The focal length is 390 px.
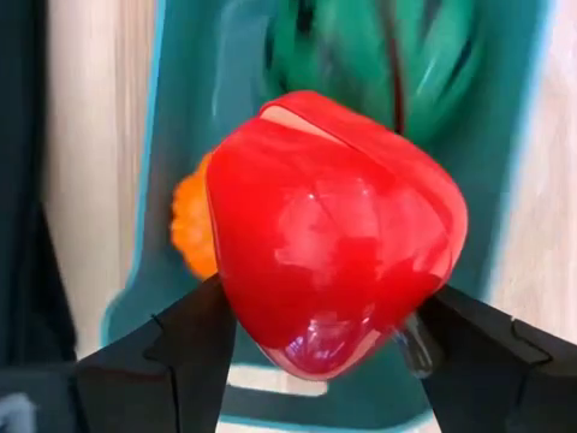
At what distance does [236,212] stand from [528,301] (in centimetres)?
15.3

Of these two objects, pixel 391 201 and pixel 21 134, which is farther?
pixel 21 134

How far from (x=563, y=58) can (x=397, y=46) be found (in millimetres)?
73

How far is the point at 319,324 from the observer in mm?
80

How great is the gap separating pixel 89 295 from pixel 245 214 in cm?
11.9

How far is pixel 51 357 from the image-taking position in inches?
6.40

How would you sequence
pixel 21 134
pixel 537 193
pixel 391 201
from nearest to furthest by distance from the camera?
pixel 391 201 < pixel 21 134 < pixel 537 193

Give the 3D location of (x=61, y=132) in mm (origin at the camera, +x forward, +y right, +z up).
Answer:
(154, -92, 34)

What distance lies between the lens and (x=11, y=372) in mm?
33

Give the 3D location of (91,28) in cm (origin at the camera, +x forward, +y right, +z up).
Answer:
(14.9, -7.7, 7.3)

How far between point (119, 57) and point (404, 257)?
136 millimetres

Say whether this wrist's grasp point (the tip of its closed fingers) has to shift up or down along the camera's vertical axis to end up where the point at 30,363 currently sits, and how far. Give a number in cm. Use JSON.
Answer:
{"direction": "down", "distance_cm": 4.4}

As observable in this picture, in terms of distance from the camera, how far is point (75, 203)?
15.8cm

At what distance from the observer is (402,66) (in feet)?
0.465

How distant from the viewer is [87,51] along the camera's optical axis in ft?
0.492

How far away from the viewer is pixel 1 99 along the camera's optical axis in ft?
0.461

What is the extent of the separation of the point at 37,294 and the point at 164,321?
122 millimetres

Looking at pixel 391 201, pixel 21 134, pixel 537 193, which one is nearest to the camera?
pixel 391 201

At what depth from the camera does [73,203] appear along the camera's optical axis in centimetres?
15.8

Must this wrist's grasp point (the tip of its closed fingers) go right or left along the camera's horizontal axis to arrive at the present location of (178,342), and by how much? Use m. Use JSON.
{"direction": "left", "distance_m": 0.026}

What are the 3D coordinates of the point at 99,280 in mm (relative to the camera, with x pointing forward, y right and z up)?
(163, -81, -27)

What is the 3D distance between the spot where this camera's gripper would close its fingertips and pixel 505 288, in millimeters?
106

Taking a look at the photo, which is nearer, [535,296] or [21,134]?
[21,134]

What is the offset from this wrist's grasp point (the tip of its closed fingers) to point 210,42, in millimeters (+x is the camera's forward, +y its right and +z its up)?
(38, -38, 85)

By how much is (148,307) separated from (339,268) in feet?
0.268

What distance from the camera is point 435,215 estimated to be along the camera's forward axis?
3.07 inches

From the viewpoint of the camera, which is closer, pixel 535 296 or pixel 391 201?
pixel 391 201
